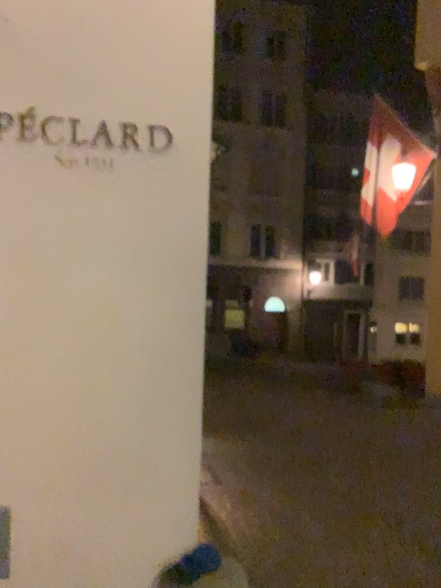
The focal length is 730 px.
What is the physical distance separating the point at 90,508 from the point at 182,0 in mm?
2114

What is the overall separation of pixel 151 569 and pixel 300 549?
1.67m

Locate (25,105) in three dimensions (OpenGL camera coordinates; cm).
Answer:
(-77, 74, -297)

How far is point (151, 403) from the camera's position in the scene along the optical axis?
3.03 metres

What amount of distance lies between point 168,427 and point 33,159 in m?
1.21

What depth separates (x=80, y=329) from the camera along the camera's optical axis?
3004 millimetres

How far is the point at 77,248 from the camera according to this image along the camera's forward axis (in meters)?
3.00

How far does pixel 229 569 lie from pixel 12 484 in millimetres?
951

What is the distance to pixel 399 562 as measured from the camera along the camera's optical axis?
4.29 m

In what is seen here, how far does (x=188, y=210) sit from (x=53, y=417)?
1.01 m

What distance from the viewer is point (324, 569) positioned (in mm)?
4158

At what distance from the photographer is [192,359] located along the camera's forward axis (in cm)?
305

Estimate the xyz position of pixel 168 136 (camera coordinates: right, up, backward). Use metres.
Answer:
(-0.21, 0.64, -3.01)

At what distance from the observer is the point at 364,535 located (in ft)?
15.3

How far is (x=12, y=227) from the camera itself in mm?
2964

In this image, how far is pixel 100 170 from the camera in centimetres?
300

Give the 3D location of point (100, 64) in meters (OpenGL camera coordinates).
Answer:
(-0.48, 0.92, -3.00)
